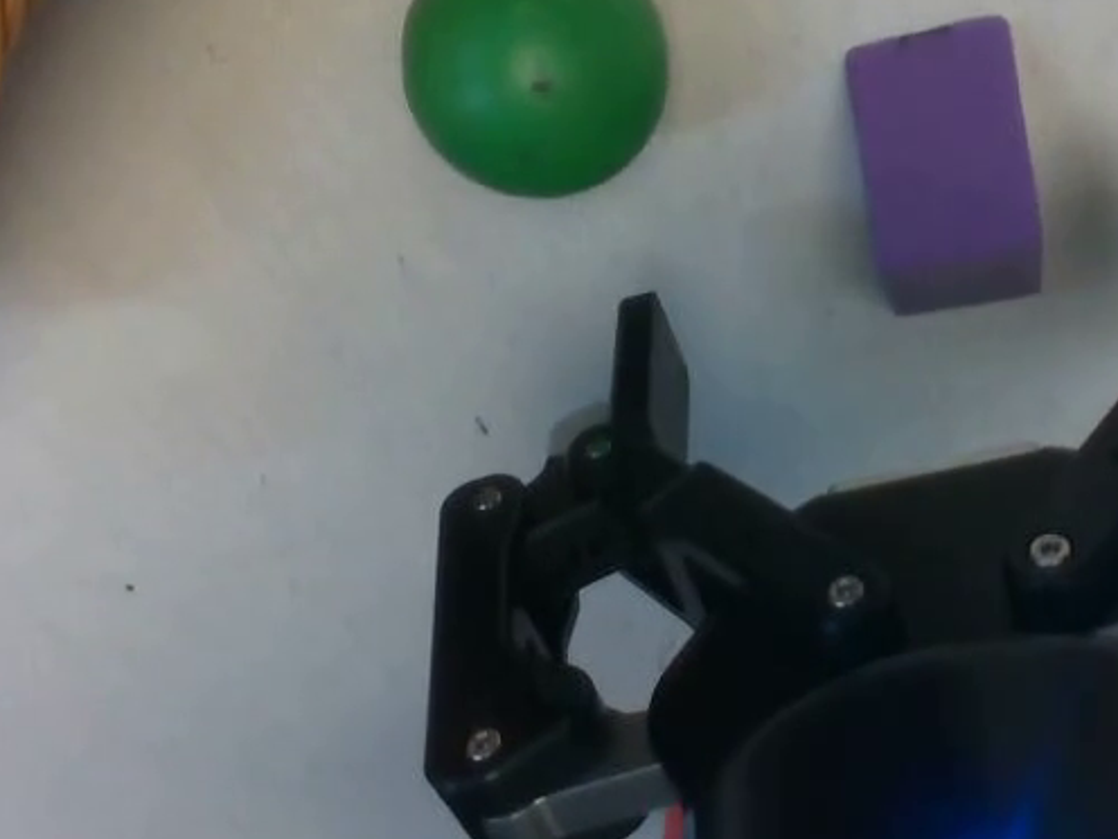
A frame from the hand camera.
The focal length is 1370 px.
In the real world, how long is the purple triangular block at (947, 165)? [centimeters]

5.2 centimeters

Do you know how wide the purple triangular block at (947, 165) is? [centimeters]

2.8 centimeters

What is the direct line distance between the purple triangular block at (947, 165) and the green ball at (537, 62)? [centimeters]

7.3 centimeters

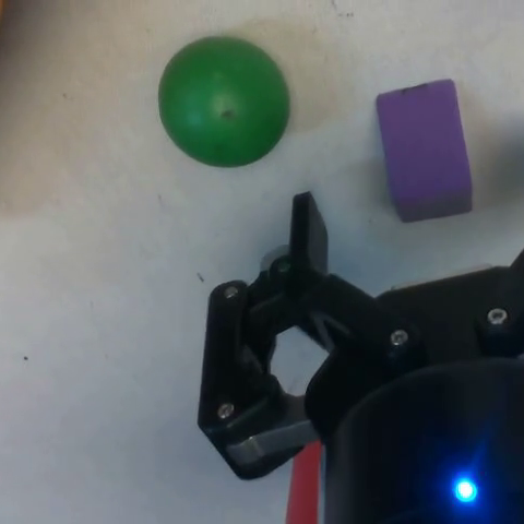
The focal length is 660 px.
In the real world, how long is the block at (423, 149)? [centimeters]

5.1 centimeters

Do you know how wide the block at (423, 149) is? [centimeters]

2.9 centimeters

